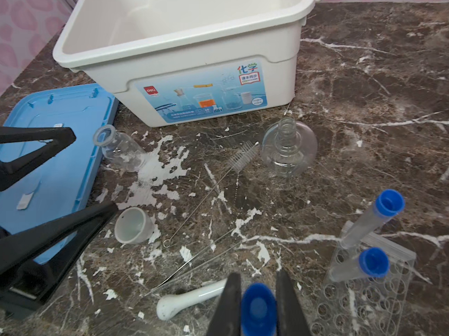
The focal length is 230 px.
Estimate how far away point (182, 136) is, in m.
0.418
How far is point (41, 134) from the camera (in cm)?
20.8
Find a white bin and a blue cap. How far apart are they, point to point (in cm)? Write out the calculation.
White bin: at (187, 19), depth: about 45.3 cm
Blue cap: at (374, 262), depth: about 14.6 cm
Offset across the image: about 37.3 cm
Depth offset = 45.3 - 14.6 = 30.7 cm
Straight-line distance = sqrt(offset across the image^2 + depth offset^2) = sqrt(37.3^2 + 30.7^2) = 48.3 cm
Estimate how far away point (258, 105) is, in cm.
39.5
